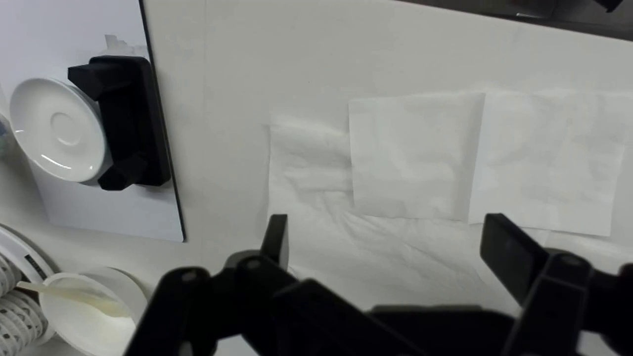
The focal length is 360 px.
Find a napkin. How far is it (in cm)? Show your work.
Position in the image: (416, 158)
Edges: (350, 150), (475, 157)
Size in pixels = √((475 - 350)² + (157 - 150)²) = 125 px
True size ≈ 11.5 cm
Distance = focal length · true size / size in pixels = 360 · 11.5 / 125 = 33.1 cm
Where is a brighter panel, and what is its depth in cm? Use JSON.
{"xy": [548, 163], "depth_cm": 32.1}
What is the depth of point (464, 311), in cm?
9.6
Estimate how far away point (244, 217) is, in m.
0.425
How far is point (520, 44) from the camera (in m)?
0.292
